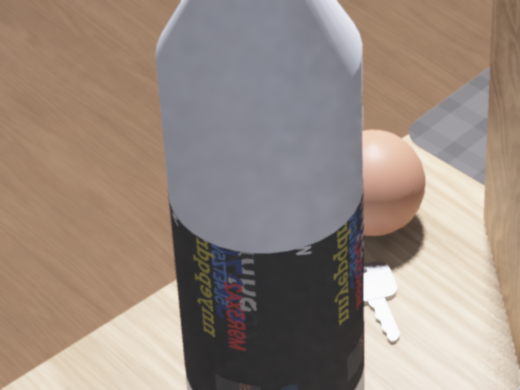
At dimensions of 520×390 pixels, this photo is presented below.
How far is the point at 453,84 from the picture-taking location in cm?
232.4

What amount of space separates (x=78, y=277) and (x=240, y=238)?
122.9 centimetres

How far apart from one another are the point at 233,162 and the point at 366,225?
246 mm

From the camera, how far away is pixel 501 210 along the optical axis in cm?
107.9

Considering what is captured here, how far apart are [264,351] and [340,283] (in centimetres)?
4.8

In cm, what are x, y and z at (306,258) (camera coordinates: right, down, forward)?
(2.0, 2.8, 92.1)

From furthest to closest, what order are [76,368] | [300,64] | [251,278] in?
[76,368] → [251,278] → [300,64]

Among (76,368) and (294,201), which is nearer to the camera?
(294,201)

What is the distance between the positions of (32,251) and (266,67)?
132.4cm

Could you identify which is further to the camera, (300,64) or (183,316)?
(183,316)

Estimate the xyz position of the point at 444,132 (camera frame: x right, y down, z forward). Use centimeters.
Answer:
(10.5, -3.6, 120.2)

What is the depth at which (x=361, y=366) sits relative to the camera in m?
1.007

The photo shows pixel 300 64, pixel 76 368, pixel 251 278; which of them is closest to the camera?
pixel 300 64

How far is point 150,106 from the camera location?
7.597ft

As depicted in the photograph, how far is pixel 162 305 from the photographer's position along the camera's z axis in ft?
3.641

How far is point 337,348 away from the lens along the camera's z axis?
0.972m

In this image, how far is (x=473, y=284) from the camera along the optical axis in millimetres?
1112

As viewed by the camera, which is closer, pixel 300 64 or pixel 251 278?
pixel 300 64

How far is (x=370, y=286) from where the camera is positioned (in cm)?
110.9

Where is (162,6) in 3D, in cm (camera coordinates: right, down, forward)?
(-11.3, -22.0, 244.8)

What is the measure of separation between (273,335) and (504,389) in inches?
6.41

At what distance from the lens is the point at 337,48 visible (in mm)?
872

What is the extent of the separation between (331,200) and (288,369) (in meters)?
0.098
